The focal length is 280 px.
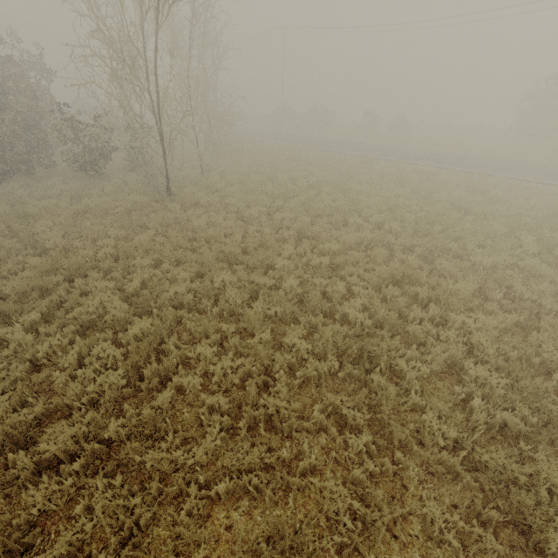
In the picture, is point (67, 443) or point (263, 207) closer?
point (67, 443)

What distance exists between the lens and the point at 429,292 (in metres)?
7.45

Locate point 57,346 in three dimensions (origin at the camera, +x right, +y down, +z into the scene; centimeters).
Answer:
(-446, 136, 563)

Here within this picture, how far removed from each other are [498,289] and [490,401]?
12.9 ft

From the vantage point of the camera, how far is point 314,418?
465 centimetres

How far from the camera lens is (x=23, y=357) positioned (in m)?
5.50

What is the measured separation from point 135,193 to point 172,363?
11620 mm

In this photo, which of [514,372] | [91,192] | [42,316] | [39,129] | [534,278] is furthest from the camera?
[39,129]

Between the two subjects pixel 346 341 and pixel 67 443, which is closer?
pixel 67 443

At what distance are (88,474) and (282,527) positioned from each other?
2.90m

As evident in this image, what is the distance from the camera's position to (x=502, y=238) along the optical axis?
10.4 metres

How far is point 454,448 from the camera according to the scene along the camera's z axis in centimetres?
441

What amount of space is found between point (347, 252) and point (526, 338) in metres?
4.98

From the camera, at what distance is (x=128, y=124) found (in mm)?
17344

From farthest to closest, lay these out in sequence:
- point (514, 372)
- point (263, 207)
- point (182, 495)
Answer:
1. point (263, 207)
2. point (514, 372)
3. point (182, 495)

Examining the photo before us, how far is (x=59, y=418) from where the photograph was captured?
15.7 ft

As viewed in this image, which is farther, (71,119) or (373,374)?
(71,119)

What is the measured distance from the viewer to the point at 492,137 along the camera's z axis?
33281 mm

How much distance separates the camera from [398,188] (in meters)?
14.9

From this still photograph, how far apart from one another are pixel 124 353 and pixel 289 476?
424cm

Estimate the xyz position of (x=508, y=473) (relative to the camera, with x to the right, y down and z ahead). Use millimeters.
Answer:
(3053, 2589, 3707)

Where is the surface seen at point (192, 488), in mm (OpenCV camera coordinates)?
(-1127, 2723, 3623)

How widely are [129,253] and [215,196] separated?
6167mm
